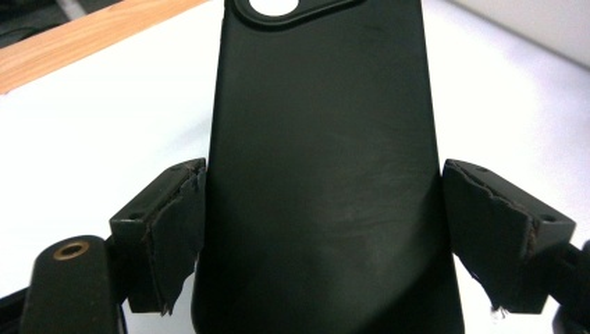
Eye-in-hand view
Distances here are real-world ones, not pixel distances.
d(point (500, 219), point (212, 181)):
8.1 centimeters
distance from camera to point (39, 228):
18.8 centimeters
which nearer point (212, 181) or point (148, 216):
Point (148, 216)
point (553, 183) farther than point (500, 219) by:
13.6 centimeters
